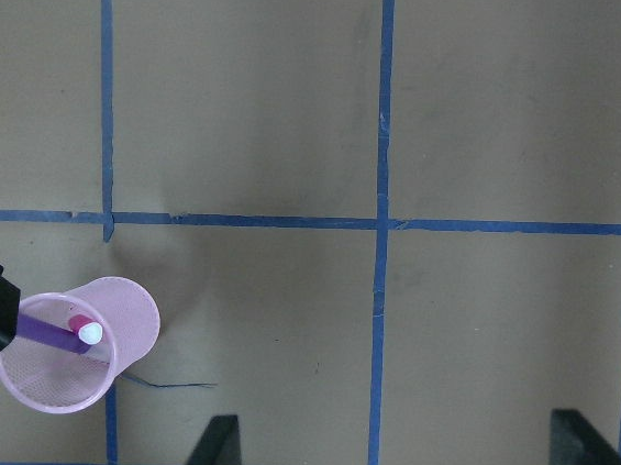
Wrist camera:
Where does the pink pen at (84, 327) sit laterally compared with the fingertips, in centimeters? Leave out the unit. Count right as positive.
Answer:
-22.1
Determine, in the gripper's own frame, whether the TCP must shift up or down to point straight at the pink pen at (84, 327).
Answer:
down
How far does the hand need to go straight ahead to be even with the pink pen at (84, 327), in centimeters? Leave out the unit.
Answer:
23.0
